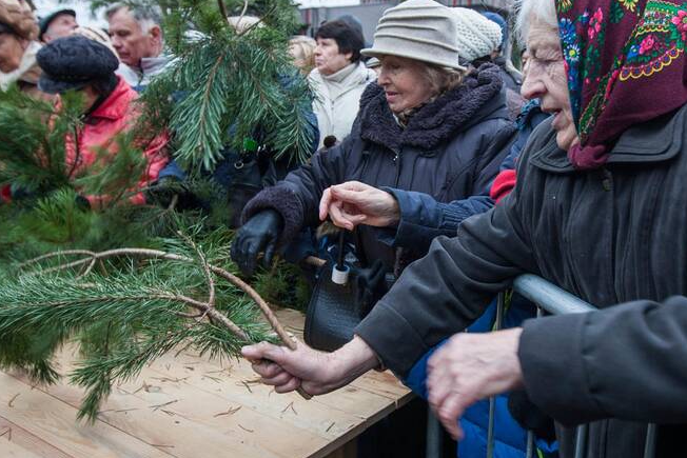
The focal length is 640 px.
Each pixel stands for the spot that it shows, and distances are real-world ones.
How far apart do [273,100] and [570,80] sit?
1.48m

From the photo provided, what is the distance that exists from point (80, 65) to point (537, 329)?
2.68m

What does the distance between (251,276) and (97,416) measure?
2.24 ft

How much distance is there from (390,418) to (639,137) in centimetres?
180

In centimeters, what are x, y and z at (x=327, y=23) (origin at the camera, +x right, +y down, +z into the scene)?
(-9, -132, 413)

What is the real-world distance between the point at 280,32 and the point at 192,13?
0.34 m

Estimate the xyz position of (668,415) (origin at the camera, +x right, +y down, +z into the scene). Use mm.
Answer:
(435, 250, 802)

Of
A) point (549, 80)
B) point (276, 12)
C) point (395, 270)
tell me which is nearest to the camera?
point (549, 80)

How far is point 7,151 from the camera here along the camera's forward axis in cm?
266

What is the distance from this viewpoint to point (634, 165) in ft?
3.52

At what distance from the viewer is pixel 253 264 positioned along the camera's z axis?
82.3 inches

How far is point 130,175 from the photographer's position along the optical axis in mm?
2567

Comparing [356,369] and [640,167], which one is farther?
[356,369]

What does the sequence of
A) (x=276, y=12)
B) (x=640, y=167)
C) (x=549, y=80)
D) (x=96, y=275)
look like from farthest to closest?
(x=276, y=12)
(x=96, y=275)
(x=549, y=80)
(x=640, y=167)

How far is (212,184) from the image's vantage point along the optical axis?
2793 mm

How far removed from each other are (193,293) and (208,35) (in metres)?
1.20

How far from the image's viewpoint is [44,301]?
1456mm

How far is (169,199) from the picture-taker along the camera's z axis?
2.81 meters

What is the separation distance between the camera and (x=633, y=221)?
1.06m

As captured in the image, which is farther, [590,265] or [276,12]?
[276,12]

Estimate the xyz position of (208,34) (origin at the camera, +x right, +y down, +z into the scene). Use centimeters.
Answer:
(-50, -73, 247)

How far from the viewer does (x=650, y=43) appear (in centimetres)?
105

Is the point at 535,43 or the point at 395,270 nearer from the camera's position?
the point at 535,43
